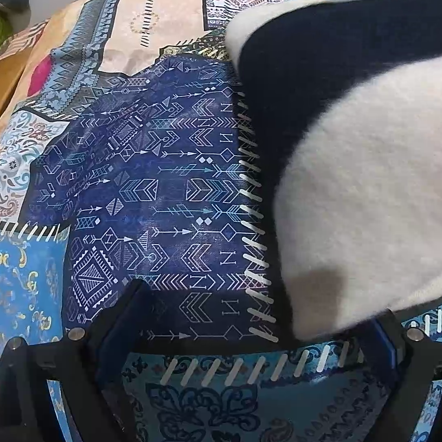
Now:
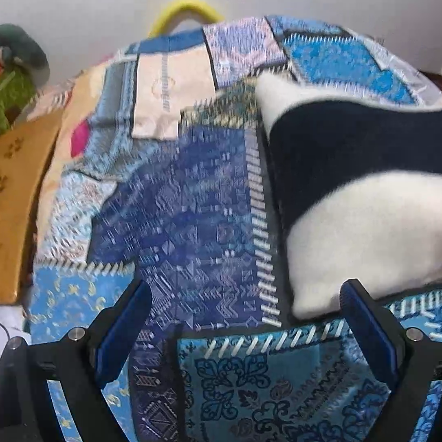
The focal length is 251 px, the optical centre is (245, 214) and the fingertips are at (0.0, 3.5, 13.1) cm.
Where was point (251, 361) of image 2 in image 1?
[233, 397]
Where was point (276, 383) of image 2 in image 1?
[269, 426]
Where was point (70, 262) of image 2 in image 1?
[0, 223]
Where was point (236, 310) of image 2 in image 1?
[210, 312]
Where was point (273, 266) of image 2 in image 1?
[267, 247]
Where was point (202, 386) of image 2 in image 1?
[159, 419]
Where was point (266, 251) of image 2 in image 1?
[257, 222]
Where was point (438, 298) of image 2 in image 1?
out of view
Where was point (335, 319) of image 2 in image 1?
[355, 336]
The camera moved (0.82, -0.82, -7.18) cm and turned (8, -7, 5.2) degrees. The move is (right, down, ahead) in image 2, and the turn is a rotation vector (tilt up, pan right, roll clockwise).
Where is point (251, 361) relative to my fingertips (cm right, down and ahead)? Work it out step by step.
In image 1: (233, 397)
Lens distortion: too large to triangulate
Estimated depth ≈ 14.9 cm
Right of the camera ≈ 0.4 cm
Down from the camera ≈ 10.0 cm
Offset = (right, down, depth) − fingertips = (0.4, 10.0, 14.9) − (0.0, 3.5, 13.1) = (0.4, 6.5, 1.8) cm
Between the fingers? no
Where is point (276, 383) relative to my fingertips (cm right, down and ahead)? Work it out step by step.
In image 1: (269, 426)
Lens distortion: too large to triangulate
Estimated depth ≈ 13.7 cm
Right of the camera ≈ 2.1 cm
Down from the camera ≈ 11.2 cm
Offset = (right, down, depth) − fingertips = (2.1, 11.2, 13.7) − (0.0, 3.5, 13.1) = (2.1, 7.7, 0.6) cm
Between the fingers? no
